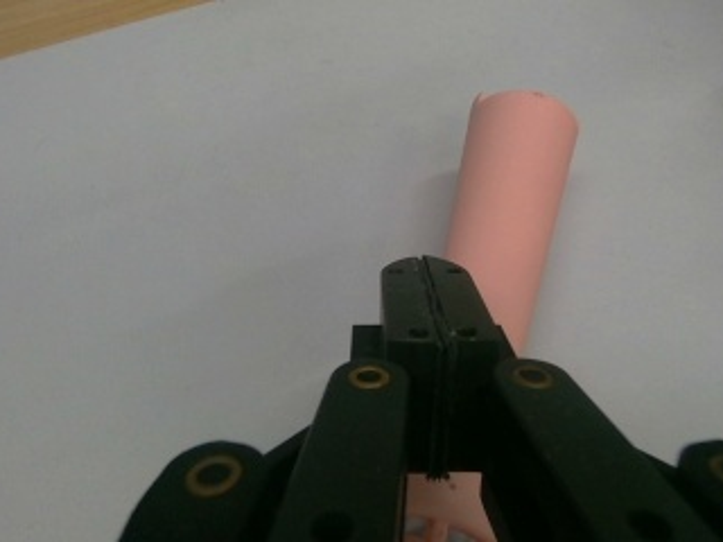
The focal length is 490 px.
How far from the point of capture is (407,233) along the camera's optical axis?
0.152 metres

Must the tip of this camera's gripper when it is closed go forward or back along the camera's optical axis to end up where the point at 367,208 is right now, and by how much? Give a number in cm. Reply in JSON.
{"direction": "forward", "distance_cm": 4.5}

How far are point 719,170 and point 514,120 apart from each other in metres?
0.089

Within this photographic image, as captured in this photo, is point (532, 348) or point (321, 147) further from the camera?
point (321, 147)

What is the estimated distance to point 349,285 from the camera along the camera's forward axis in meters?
0.145

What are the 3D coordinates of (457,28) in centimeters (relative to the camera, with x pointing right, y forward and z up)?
(3.8, 19.3, 9.7)

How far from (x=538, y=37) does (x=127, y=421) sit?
19.6cm

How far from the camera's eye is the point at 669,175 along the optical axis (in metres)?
0.160

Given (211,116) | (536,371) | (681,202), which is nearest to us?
(536,371)

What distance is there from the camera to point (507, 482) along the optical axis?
6.7 cm

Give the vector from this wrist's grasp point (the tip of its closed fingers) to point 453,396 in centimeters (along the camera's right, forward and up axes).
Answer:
(0.2, -4.0, -1.2)

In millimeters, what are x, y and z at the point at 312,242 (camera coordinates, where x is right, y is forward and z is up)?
(-15, 152, 9)

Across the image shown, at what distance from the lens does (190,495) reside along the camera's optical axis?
5.3 centimetres

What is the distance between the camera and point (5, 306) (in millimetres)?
145

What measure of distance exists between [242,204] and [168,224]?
2.4 centimetres

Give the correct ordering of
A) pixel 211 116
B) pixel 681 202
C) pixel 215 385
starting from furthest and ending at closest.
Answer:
pixel 211 116 → pixel 681 202 → pixel 215 385

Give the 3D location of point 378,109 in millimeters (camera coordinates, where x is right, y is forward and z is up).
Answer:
(6, 175, 58)

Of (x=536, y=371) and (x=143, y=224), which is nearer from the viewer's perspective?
(x=536, y=371)

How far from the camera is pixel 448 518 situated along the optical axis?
9.7cm

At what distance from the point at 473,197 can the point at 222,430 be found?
0.289ft

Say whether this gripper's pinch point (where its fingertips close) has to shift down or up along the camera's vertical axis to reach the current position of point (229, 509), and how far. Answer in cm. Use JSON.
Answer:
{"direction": "down", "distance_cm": 1.9}

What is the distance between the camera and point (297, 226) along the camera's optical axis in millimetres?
154

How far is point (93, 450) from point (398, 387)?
0.101 metres

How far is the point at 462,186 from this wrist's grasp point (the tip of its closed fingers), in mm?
35

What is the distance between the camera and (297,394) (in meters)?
0.132

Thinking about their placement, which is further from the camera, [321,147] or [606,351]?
[321,147]

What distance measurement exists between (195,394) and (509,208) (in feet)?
0.312
